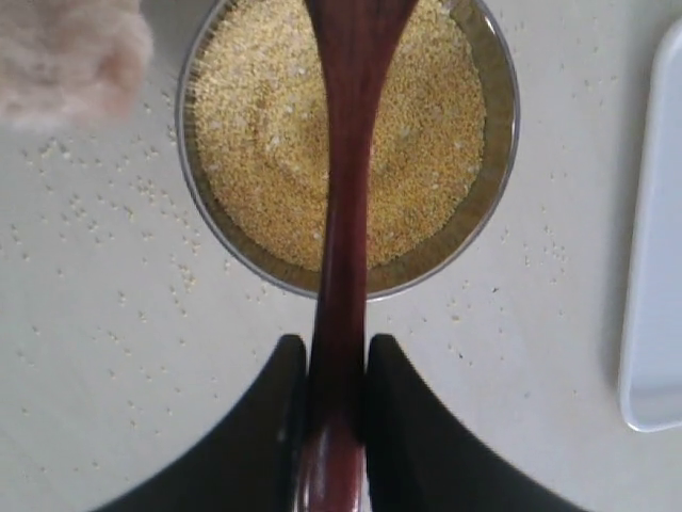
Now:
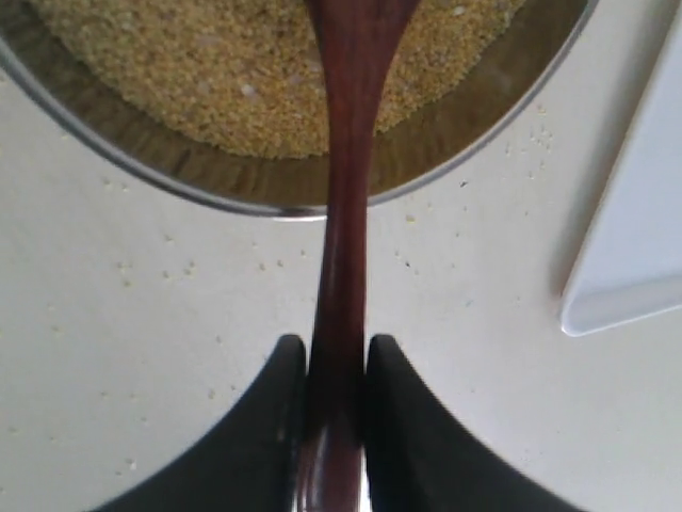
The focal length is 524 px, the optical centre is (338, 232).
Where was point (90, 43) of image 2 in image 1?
[242, 217]
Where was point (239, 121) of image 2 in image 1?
[313, 252]
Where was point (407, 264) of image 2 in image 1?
[460, 356]
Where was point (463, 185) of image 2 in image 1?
[494, 290]
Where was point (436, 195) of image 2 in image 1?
[473, 299]
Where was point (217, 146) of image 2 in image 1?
[302, 266]
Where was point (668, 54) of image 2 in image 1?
[651, 182]
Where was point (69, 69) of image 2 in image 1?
[233, 232]
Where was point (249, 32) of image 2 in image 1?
[318, 207]
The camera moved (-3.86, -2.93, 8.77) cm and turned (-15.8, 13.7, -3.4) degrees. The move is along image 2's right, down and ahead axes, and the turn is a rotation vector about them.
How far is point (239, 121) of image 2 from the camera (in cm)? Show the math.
Match in image 1: (313, 252)
Lens distortion: small
Corrected for the turn = (313, 252) rotated by (15.8, -13.7, 3.4) degrees = (183, 97)
Disparity in x = 183 − 239 = -56 px
Pixels from centre = 183 − 338 = -155 px
Depth = (focal length × move right − pixels from centre × move ahead) ÷ disparity = (524 × (-3.86) − (-155) × 8.77) ÷ (-56) = (-2022.64 − (-1359.35)) ÷ (-56) = -663.29 ÷ (-56) = 11.8 cm
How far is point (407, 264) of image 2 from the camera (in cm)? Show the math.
Match in image 1: (460, 356)
Lens distortion: small
Corrected for the turn = (460, 356) rotated by (15.8, -13.7, 3.4) degrees = (327, 210)
Disparity in x = 327 − 407 = -80 px
Pixels from centre = 327 − 338 = -11 px
Depth = (focal length × move right − pixels from centre × move ahead) ÷ disparity = (524 × (-3.86) − (-11) × 8.77) ÷ (-80) = (-2022.64 − (-96.47)) ÷ (-80) = -1926.17 ÷ (-80) = 24.1 cm
